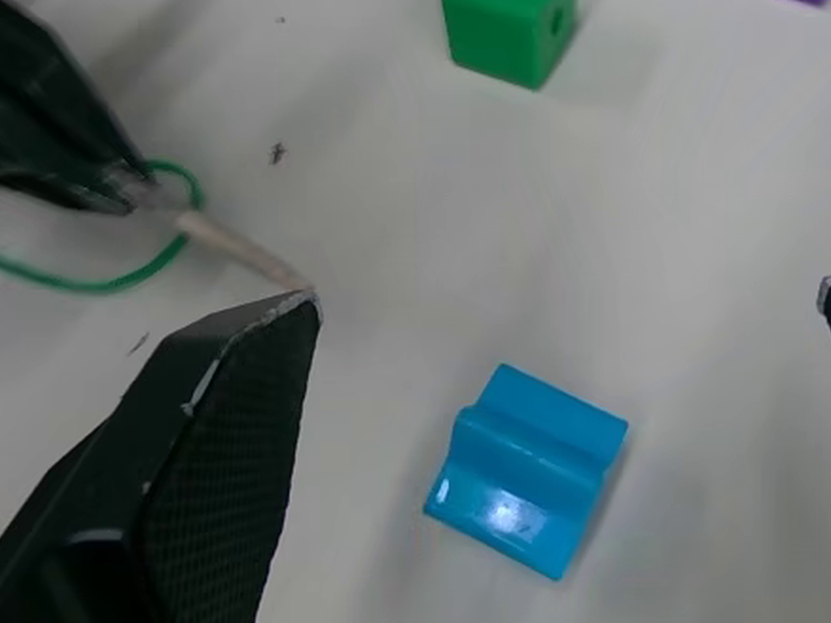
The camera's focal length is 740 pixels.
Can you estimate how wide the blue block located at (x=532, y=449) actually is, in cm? 3.1
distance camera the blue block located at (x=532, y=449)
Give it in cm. 14.4
